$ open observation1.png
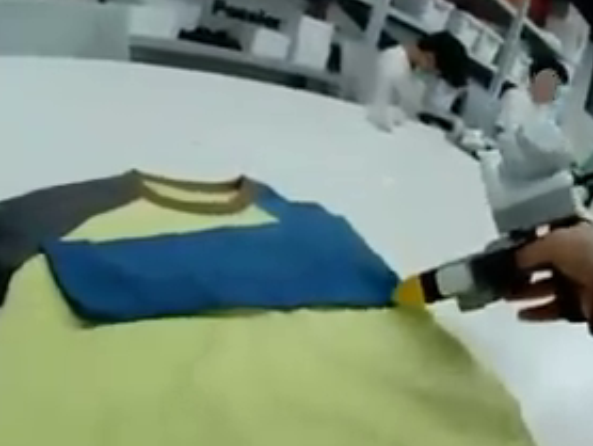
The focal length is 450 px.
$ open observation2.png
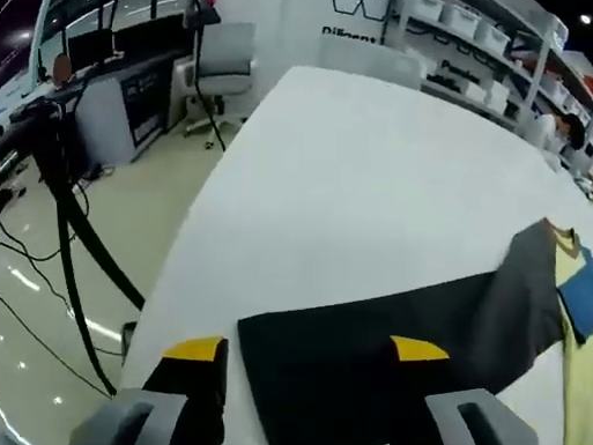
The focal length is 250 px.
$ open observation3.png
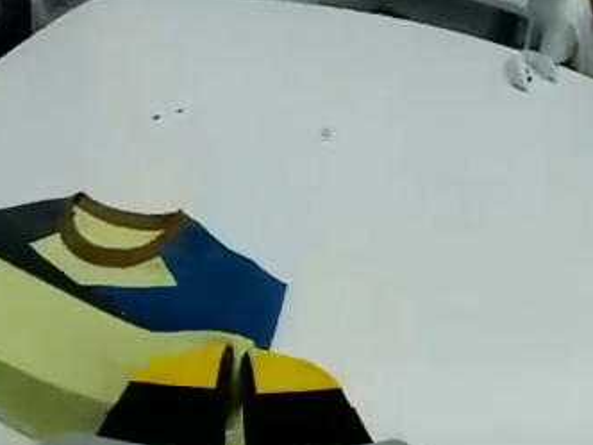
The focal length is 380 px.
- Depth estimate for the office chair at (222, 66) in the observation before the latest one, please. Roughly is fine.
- ~163 cm
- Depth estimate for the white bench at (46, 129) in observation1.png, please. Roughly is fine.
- ~51 cm
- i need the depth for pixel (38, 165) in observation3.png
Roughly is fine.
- ~39 cm
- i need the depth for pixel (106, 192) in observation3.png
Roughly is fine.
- ~37 cm
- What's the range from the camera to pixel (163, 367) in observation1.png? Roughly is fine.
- ~24 cm
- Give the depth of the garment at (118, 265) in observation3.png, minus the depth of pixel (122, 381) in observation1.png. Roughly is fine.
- 9 cm
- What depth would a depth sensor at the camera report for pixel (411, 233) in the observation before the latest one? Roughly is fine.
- ~20 cm
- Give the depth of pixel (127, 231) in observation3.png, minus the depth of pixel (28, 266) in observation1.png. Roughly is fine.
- 7 cm
